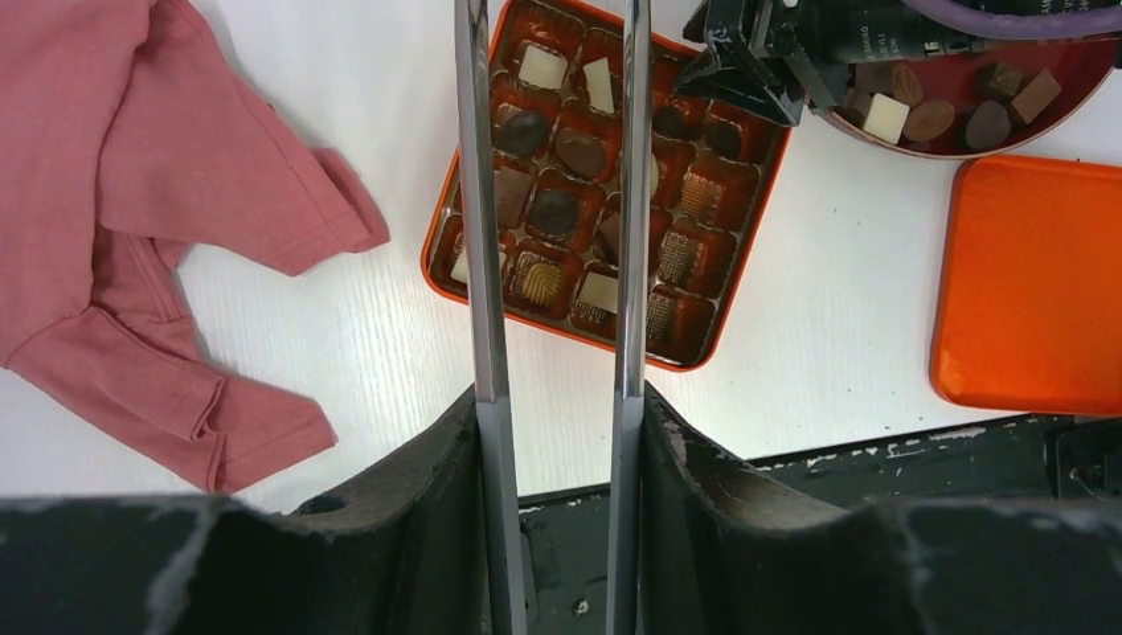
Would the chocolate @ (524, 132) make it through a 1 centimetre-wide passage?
No

